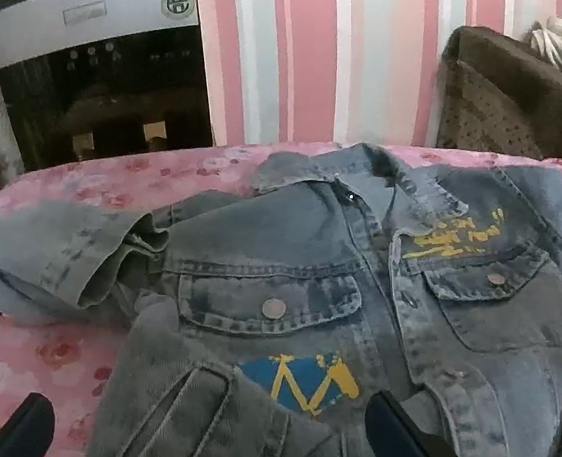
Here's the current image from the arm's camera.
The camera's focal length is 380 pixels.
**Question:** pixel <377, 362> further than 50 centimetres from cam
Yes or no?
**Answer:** No

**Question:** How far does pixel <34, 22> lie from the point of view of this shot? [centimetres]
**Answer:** 43.8 centimetres from the camera.

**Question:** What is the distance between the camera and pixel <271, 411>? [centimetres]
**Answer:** About 14.3 centimetres.

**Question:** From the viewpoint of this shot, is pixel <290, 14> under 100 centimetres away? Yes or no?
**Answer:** Yes

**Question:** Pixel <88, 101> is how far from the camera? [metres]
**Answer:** Maybe 0.550 metres.

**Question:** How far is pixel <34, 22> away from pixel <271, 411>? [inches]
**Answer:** Looks like 24.6 inches.

